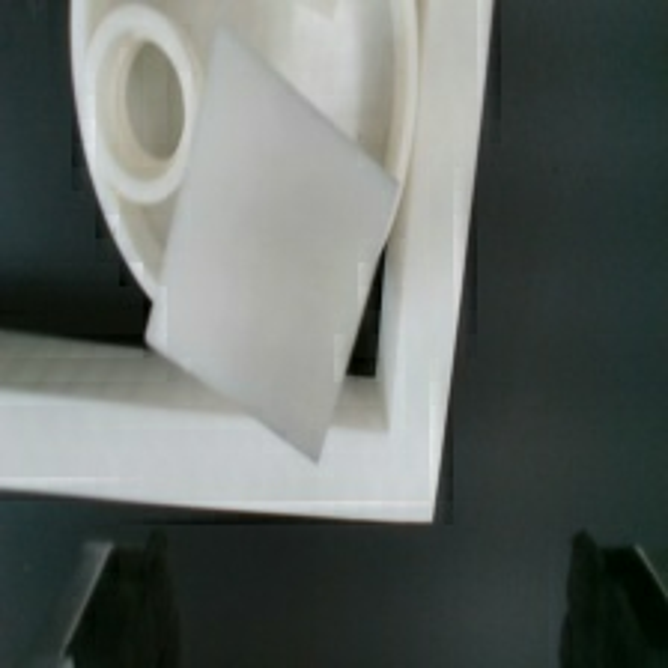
Tell me if the seat disc at <135, 120> is nearer to the camera than 0.21 m. Format: JSON
Answer: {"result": true}
Report the depth value at the spot at <442, 571>. Use meters. Format: JSON
Answer: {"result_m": 0.216}
Estimate the camera's range to the spot at <254, 114>. Use meters. Format: JSON
Answer: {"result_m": 0.083}
From this vantage point, how far off is the spot at <335, 538>? Use meters. Format: JSON
Answer: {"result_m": 0.207}
Estimate how far the spot at <219, 73> lies from the seat disc at <135, 120> in the physical scene. Use meters. Format: JSON
Answer: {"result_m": 0.095}
the depth at the spot at <231, 99>? Use meters. Format: JSON
Answer: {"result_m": 0.083}
Which is nearer to the camera, would you say: the spot at <341, 28> or the spot at <311, 284>? Format: JSON
Answer: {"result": "spot at <311, 284>"}
